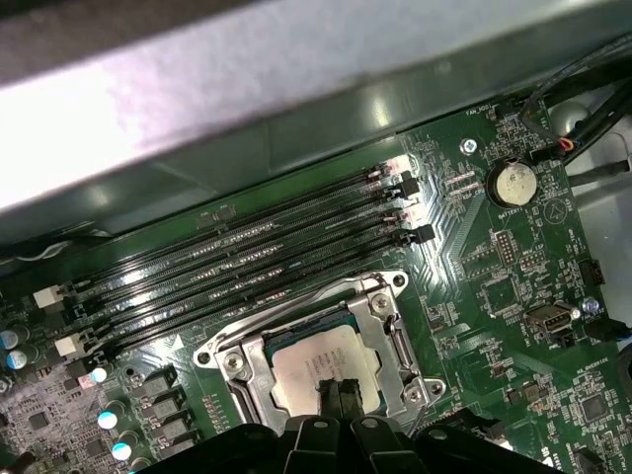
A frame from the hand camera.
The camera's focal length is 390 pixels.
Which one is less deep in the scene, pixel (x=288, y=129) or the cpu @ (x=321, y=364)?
pixel (x=288, y=129)

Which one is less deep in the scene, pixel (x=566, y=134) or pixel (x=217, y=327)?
pixel (x=217, y=327)

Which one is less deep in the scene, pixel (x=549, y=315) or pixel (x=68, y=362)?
pixel (x=68, y=362)

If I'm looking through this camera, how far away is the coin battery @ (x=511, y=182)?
approx. 178 mm

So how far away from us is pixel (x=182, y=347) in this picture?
approx. 172 mm

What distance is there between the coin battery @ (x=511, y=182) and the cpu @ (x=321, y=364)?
approx. 119 mm

